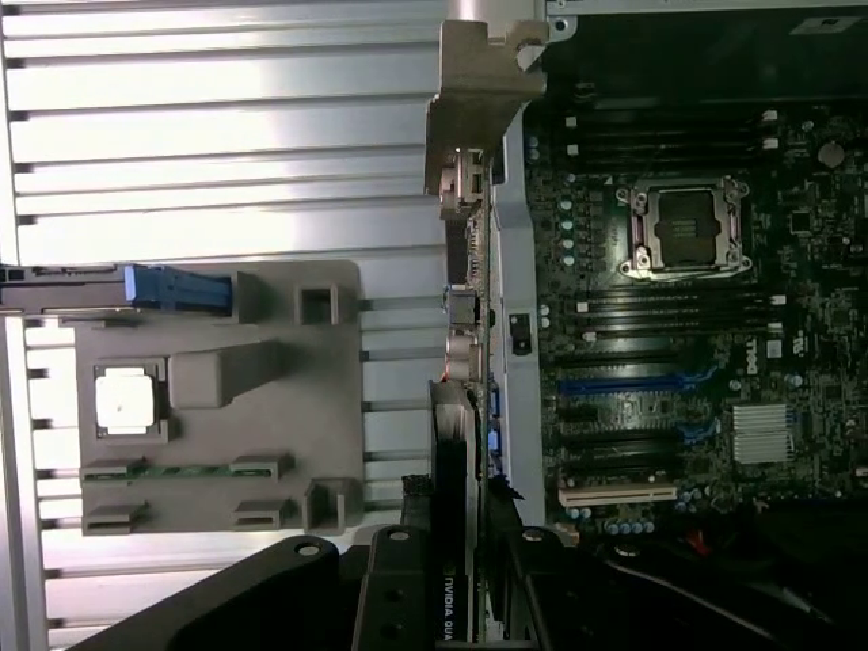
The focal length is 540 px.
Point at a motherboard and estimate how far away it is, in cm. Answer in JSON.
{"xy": [700, 236], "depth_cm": 40.1}
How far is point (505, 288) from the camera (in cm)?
25.1
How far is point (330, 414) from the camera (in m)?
0.42
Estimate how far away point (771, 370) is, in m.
0.41
